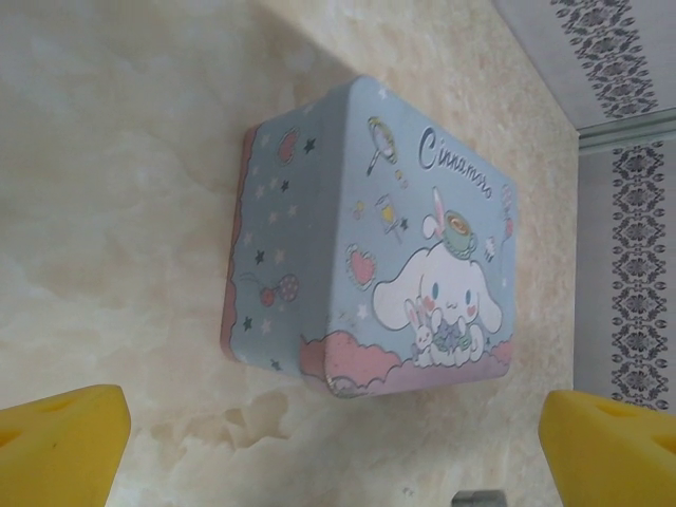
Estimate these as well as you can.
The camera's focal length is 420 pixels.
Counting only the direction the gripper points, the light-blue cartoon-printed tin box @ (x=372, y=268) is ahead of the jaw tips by 0.080 metres.
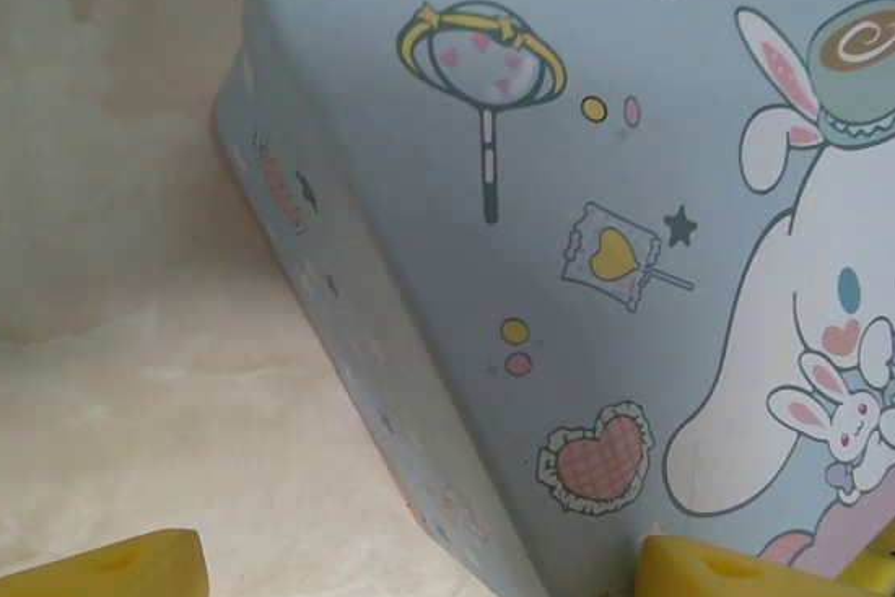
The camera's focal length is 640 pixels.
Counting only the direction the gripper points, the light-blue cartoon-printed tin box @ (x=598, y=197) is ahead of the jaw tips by 0.015 metres.
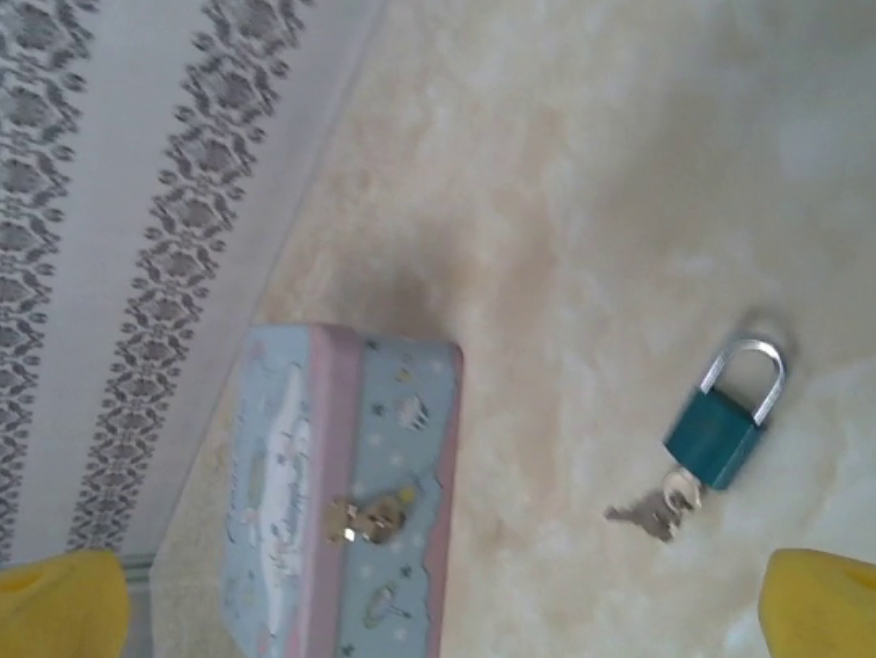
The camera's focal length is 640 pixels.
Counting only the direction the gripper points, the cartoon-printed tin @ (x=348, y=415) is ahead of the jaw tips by 0.176 metres.
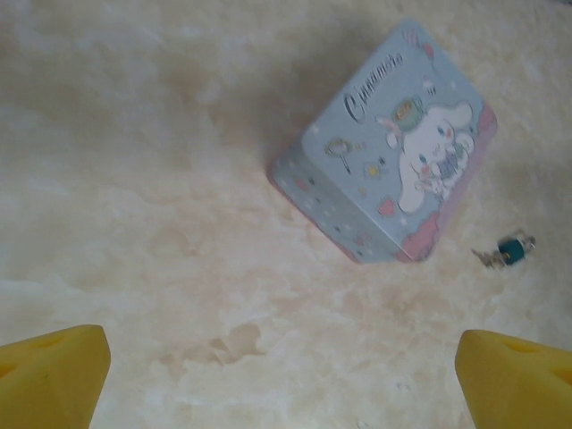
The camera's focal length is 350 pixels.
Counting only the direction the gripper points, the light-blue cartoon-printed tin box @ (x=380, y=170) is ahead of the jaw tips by 0.174 metres.
